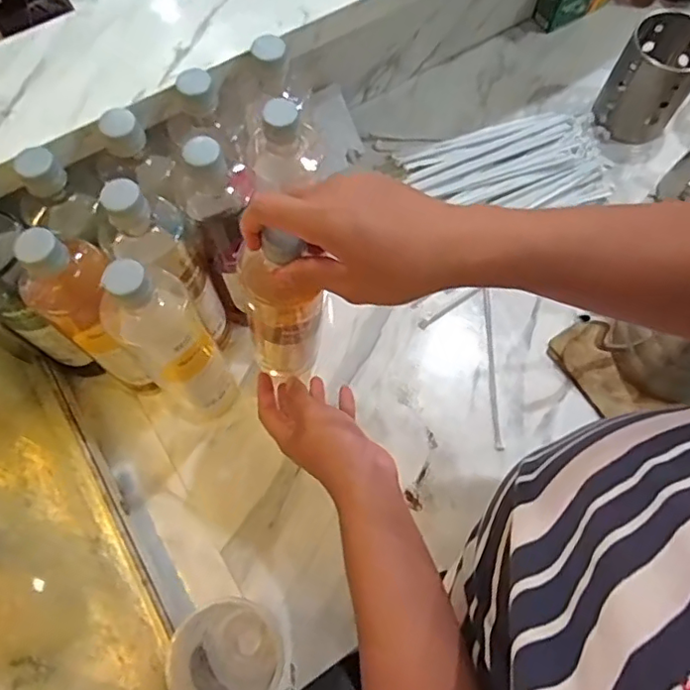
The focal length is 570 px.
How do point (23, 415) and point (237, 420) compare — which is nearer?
point (23, 415)

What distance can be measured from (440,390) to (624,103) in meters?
0.438

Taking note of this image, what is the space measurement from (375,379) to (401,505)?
23.0cm

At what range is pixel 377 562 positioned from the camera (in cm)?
39.5

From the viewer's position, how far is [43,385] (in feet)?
1.938

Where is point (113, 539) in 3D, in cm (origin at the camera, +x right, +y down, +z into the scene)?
(-20.8, 17.5, 51.2)

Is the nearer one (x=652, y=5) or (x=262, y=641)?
(x=262, y=641)

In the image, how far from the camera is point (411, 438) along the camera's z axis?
637mm

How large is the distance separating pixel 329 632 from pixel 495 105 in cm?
69.3

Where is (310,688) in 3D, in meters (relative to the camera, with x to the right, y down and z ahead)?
(-0.033, 0.330, 0.547)

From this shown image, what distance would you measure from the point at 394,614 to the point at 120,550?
10.81 inches

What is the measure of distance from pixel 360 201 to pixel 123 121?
23.5 cm

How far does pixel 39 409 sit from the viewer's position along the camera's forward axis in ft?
1.842

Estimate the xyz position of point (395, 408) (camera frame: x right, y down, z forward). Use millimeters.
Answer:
(57, 73, 649)

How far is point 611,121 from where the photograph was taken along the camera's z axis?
0.756m

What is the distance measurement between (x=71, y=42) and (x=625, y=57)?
0.657 metres

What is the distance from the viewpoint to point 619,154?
765mm

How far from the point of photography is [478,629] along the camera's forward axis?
391 mm

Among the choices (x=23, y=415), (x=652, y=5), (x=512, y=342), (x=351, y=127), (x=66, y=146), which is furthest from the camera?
(x=652, y=5)

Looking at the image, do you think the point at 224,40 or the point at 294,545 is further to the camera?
the point at 294,545

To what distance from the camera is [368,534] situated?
0.409 meters

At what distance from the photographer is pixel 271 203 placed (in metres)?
0.349

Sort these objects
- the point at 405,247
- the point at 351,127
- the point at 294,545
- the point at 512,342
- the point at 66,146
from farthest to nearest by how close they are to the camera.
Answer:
the point at 351,127, the point at 512,342, the point at 294,545, the point at 66,146, the point at 405,247
